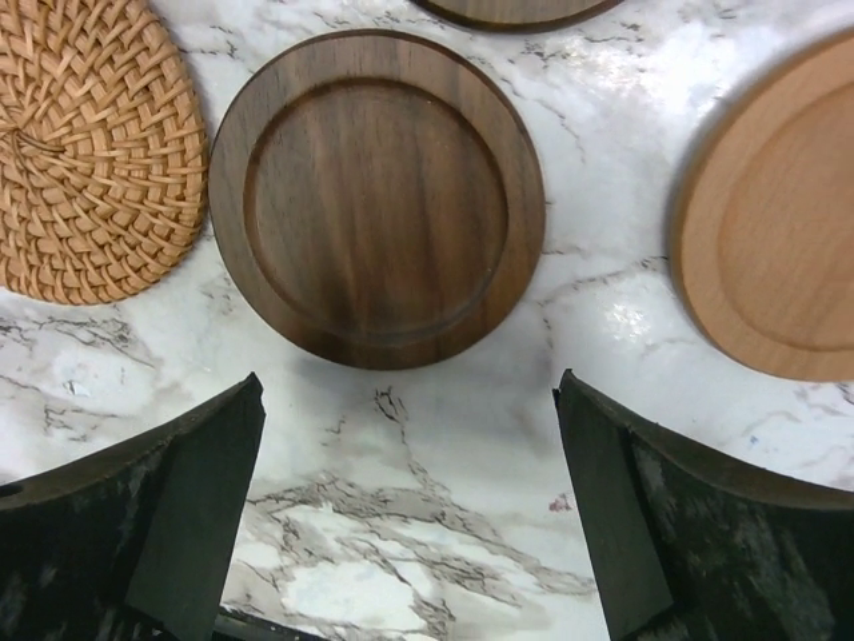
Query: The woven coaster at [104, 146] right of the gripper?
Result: nope
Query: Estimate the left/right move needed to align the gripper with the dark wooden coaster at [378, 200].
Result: left: 0.7 centimeters
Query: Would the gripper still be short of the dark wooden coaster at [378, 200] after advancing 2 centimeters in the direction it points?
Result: yep
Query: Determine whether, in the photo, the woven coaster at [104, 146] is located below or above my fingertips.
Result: above
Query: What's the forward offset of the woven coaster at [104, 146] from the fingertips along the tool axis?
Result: 4.2 centimeters
